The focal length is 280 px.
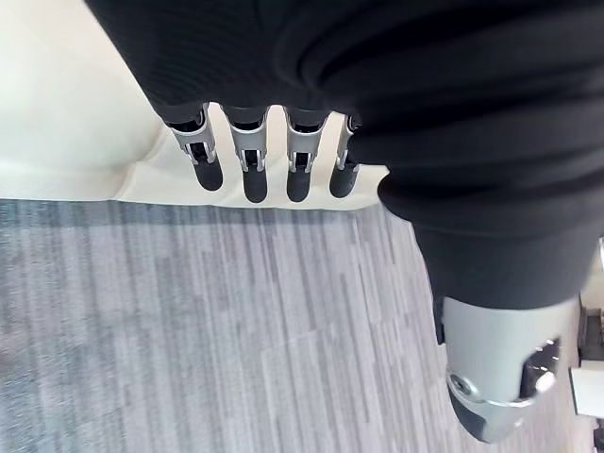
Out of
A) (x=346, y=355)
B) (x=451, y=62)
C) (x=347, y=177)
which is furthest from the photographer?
(x=346, y=355)

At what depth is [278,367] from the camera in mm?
793

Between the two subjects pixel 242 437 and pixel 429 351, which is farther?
pixel 429 351

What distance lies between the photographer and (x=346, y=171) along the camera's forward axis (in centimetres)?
16.4

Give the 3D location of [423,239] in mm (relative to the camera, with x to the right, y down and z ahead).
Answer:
(30, 1, 75)

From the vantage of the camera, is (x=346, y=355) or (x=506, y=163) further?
(x=346, y=355)

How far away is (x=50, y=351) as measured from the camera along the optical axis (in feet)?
1.561

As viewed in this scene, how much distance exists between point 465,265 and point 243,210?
777mm

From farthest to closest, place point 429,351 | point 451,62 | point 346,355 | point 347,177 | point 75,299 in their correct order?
point 429,351, point 346,355, point 75,299, point 347,177, point 451,62

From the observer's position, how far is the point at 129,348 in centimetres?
55.7

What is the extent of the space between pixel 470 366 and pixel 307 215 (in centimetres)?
89.8

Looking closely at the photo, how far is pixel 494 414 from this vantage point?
4.09 inches

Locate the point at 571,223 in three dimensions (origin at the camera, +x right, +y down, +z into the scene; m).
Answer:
(0.047, -0.002, 0.051)

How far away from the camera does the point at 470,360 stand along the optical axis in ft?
0.305

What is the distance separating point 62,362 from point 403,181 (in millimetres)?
650

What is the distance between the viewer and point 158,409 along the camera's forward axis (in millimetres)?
571

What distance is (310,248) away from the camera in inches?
38.14

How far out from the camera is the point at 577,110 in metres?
0.042

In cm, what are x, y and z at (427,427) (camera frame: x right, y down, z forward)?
(53.3, 87.0, 129.4)

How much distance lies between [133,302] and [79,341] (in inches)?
4.02

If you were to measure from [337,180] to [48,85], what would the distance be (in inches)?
9.99

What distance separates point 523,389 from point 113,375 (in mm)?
650
